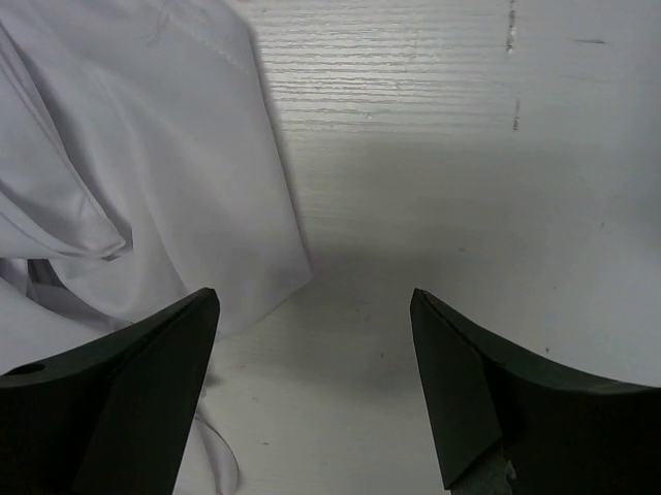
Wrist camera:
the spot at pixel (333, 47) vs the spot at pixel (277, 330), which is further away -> The spot at pixel (277, 330).
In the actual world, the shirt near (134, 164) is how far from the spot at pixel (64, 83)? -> Approximately 4.7 centimetres.
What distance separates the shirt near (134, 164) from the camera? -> Approximately 19.3 centimetres.
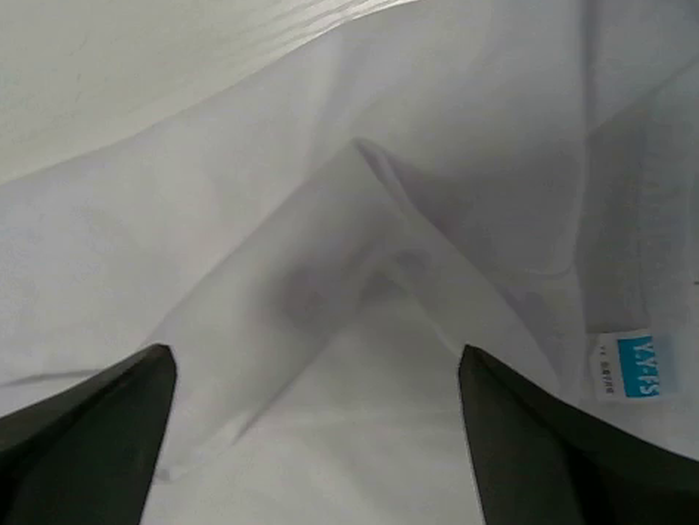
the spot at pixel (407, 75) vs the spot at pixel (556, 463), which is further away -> The spot at pixel (407, 75).
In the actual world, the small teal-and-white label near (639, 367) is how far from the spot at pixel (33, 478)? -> Approximately 16.9 centimetres.
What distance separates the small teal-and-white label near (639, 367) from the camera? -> Approximately 17.9 centimetres.
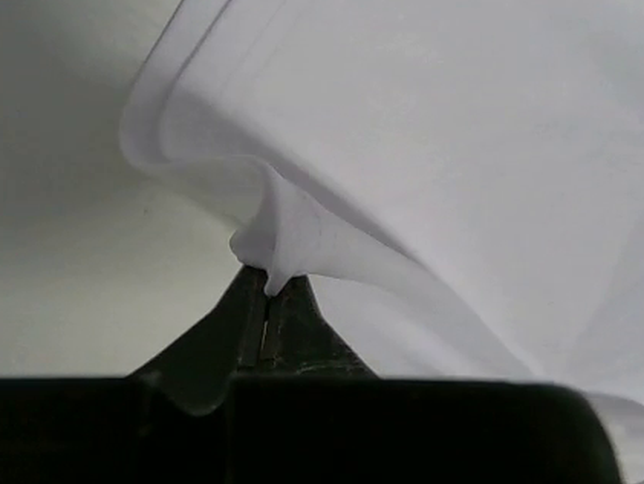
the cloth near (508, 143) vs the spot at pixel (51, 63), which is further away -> The cloth near (508, 143).
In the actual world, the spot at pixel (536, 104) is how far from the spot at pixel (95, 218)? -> Approximately 15.6 centimetres.
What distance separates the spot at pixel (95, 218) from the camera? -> Approximately 18.9 centimetres.
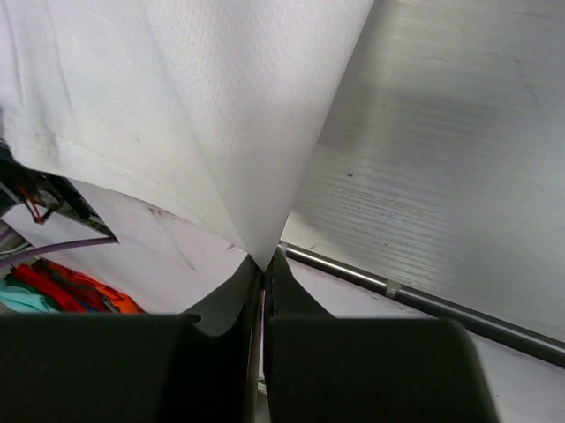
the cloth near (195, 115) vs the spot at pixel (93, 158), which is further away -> The spot at pixel (93, 158).
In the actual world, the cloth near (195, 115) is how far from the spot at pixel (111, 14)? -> Approximately 4.6 centimetres.
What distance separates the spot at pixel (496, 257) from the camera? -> Approximately 13.2 centimetres.
